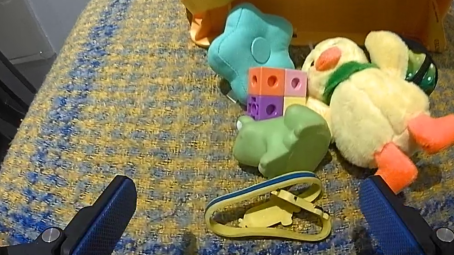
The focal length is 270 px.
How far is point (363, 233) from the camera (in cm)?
15.1
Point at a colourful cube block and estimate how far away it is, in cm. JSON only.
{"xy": [261, 106], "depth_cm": 18.5}
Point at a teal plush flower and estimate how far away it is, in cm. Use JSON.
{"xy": [254, 39], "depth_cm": 20.6}
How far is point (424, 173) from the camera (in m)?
0.177
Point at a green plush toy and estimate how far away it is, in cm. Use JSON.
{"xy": [291, 143], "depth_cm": 14.8}
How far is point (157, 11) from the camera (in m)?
0.296
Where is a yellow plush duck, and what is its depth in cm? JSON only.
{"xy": [377, 114], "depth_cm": 15.1}
